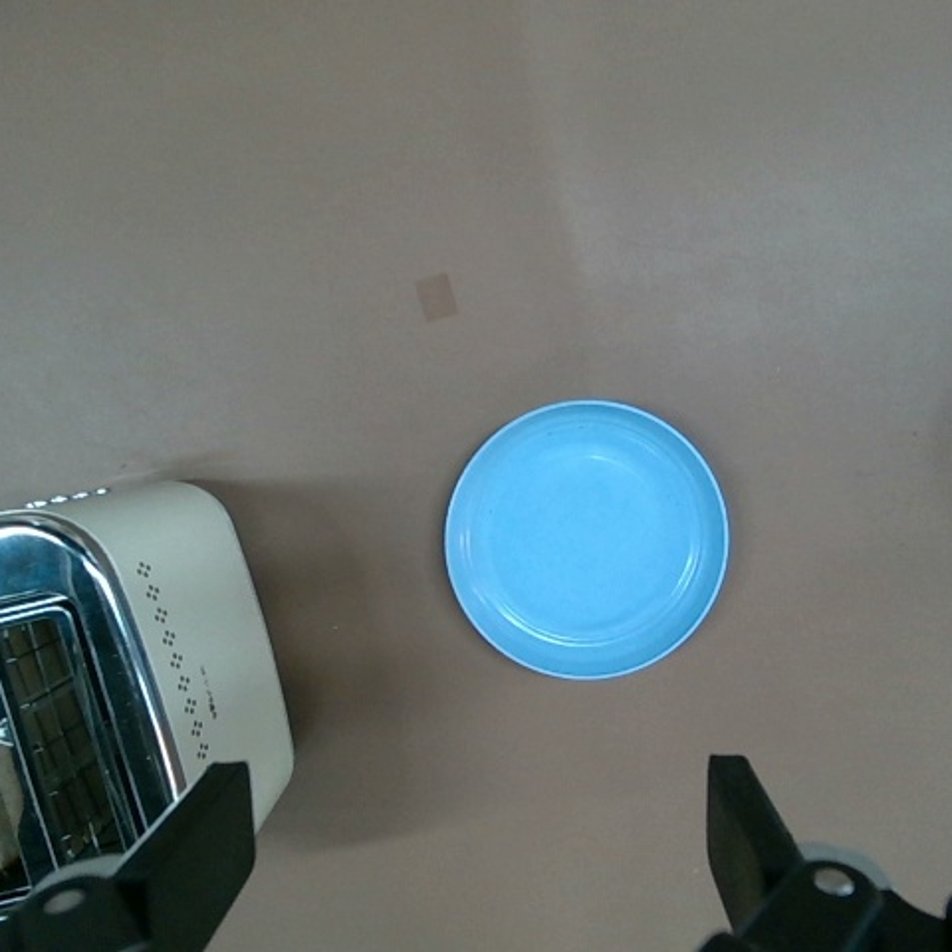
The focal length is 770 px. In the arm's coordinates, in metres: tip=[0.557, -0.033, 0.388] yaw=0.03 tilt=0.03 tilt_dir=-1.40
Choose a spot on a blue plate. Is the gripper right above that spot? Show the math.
Blue plate: pixel (588, 536)
Spot straight below the gripper: (518, 509)
Offset right in the image ≈ 0.050 m
Offset up in the image ≈ -0.021 m
Image right, in the arm's axes = (cos(yaw), sin(yaw)) = (cos(0.03), sin(0.03)) = (1.000, 0.030)
Image up, in the arm's axes = (-sin(yaw), cos(yaw)) = (-0.030, 1.000)
Move = offset right × image right + offset up × image up = 0.050 × (1.000, 0.030) + (-0.021) × (-0.030, 1.000) = (0.051, -0.019) m
Target = tip + move = (0.557, -0.033) + (0.051, -0.019) = (0.608, -0.052) m
Distance to move = √(0.051² + (-0.019)²) = 0.054 m
Lined up (within 0.02 m)? 0.054 ≥ 0.02, so no
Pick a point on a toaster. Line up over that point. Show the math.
Toaster: pixel (102, 619)
Spot straight below the gripper: (518, 509)
Offset right in the image ≈ -0.202 m
Offset up in the image ≈ -0.026 m
Image right, in the arm's axes = (cos(yaw), sin(yaw)) = (cos(0.03), sin(0.03)) = (1.000, 0.030)
Image up, in the arm's axes = (-sin(yaw), cos(yaw)) = (-0.030, 1.000)
Move = offset right × image right + offset up × image up = -0.202 × (1.000, 0.030) + (-0.026) × (-0.030, 1.000) = (-0.201, -0.032) m
Target = tip + move = (0.557, -0.033) + (-0.201, -0.032) = (0.356, -0.065) m
Distance to move = √((-0.201)² + (-0.032)²) = 0.204 m
Lined up before moving (within 0.02 m)? 0.204 ≥ 0.02, so no
